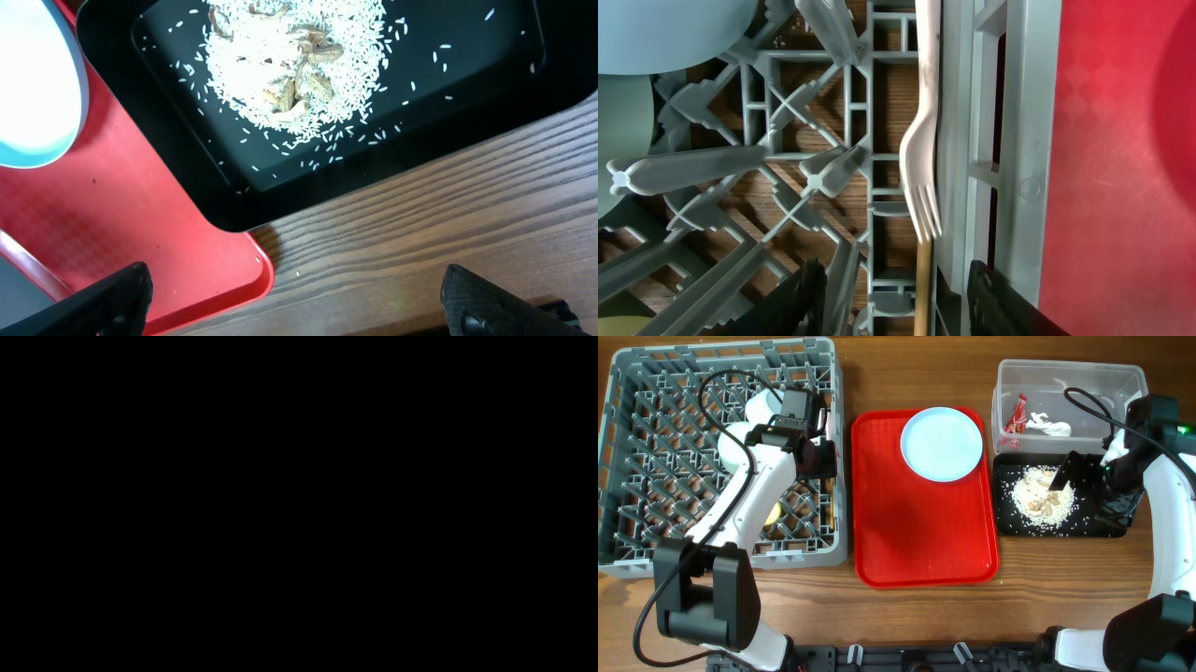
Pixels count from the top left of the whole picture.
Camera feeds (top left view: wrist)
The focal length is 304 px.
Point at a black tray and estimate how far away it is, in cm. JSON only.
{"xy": [467, 85], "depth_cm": 20.4}
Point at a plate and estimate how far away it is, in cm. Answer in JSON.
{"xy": [32, 85], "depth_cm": 25.8}
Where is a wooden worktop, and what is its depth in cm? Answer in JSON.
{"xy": [421, 234], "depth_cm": 26.4}
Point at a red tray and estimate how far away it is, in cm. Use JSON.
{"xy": [141, 243], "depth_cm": 32.4}
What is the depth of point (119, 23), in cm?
21.3
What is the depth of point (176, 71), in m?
0.233
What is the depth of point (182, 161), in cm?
23.8
